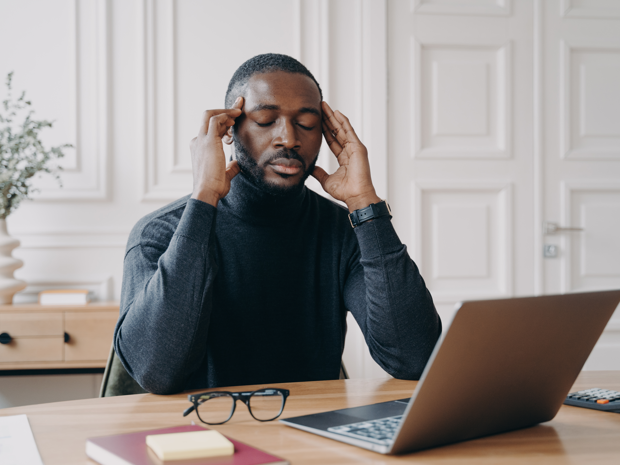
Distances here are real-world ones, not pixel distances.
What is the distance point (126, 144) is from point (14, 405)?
113 centimetres

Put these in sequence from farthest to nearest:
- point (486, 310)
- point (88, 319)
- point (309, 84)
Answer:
point (88, 319) > point (309, 84) > point (486, 310)

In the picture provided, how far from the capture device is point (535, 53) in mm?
2645

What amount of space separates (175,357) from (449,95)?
6.70 ft

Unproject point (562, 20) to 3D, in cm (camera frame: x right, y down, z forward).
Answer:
(116, -98, 267)

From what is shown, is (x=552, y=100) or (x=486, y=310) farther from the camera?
(x=552, y=100)

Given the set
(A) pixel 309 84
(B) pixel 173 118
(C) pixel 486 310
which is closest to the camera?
(C) pixel 486 310

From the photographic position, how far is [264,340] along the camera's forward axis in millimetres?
1237

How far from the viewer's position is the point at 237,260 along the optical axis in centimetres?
127

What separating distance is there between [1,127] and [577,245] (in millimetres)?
2544

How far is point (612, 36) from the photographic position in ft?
8.82

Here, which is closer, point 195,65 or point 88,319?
point 88,319

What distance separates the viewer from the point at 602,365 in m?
2.64

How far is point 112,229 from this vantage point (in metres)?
2.39

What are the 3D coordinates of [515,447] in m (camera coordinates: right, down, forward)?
(0.23, 0.24, 0.64)

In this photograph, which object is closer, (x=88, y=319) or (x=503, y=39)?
(x=88, y=319)

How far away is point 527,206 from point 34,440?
7.93 ft

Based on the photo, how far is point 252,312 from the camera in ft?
4.06

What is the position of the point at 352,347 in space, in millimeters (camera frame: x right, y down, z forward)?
(183, 495, 2495)

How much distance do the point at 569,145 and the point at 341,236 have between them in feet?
5.84

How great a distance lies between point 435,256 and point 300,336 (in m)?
1.45

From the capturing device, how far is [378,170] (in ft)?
8.36

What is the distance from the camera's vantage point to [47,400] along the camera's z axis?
2.35 m
